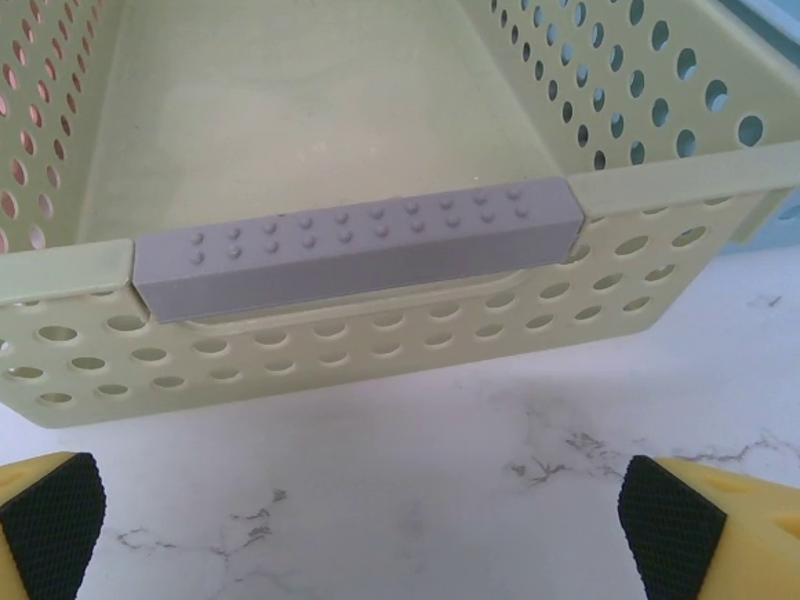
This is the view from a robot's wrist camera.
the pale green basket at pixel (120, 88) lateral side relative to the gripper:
Left
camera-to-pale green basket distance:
26 cm
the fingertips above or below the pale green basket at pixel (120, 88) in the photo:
Below
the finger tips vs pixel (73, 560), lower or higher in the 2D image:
Higher
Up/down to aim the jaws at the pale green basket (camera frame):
Up
